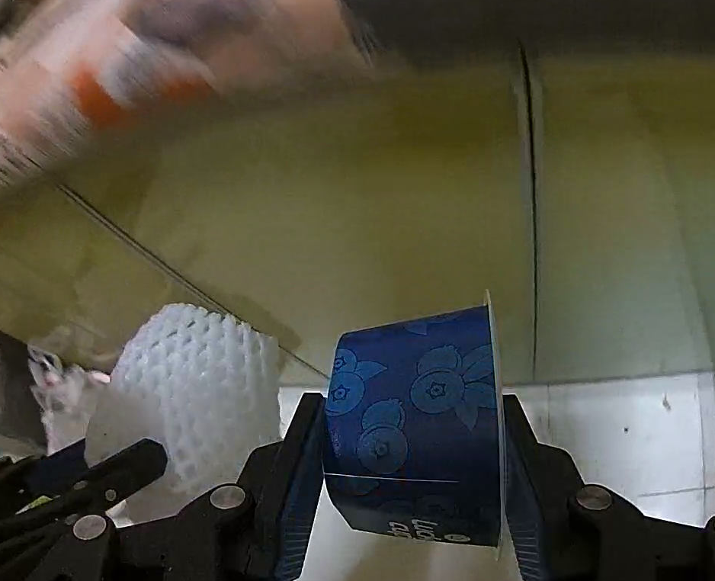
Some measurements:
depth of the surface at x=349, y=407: 11 centimeters
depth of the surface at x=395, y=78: 17 centimeters
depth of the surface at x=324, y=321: 51 centimeters
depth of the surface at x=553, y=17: 13 centimeters
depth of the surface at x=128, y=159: 24 centimeters
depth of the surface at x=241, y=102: 19 centimeters
